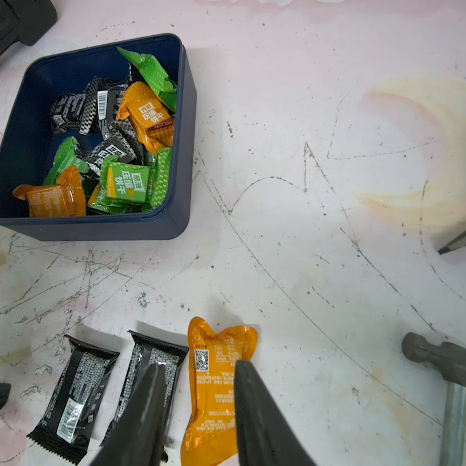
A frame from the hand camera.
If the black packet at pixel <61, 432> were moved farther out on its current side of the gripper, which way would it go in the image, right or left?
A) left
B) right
A)
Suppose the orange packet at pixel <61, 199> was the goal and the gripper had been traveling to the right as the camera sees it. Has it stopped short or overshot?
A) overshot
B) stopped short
A)
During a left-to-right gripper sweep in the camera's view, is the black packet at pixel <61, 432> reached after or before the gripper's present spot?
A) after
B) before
B)
